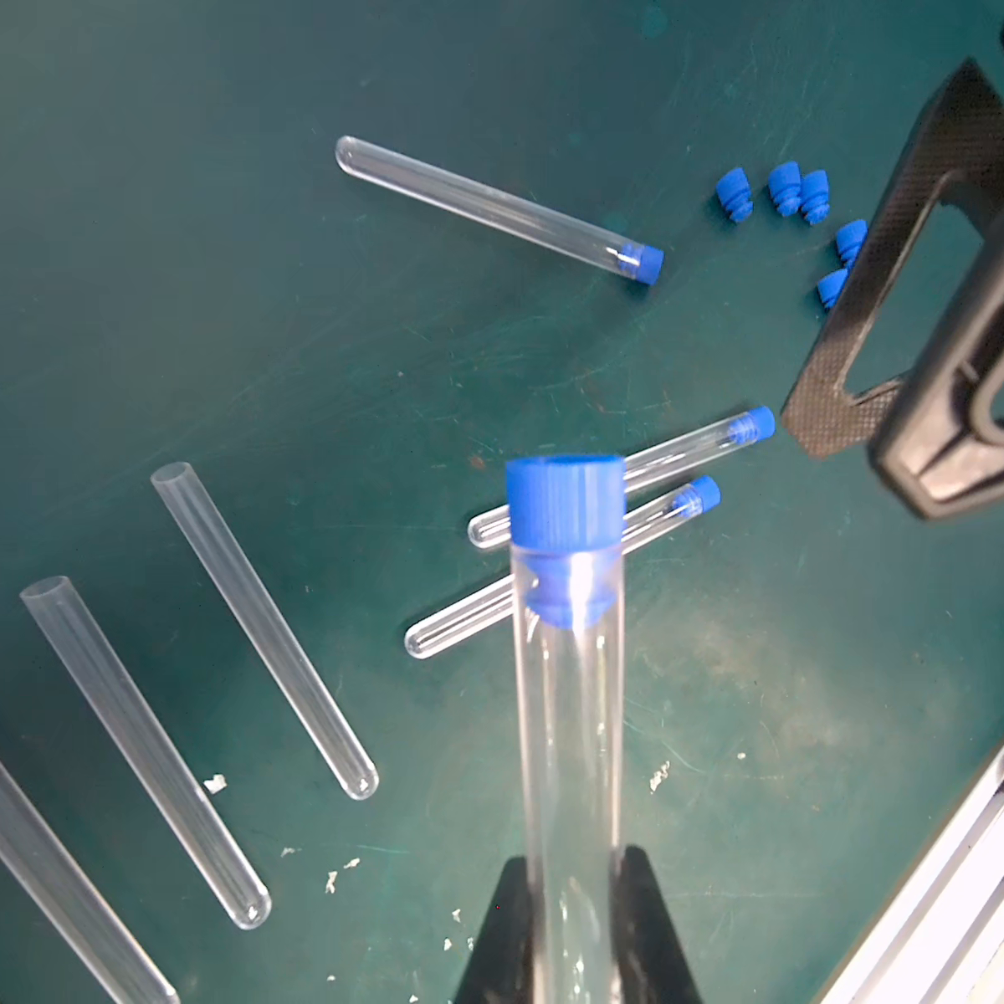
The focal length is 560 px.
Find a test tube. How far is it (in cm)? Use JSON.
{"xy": [176, 483], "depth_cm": 23.3}
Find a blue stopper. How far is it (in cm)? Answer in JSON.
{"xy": [784, 179], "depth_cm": 29.7}
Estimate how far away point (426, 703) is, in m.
0.244
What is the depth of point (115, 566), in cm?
22.6
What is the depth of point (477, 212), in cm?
26.9
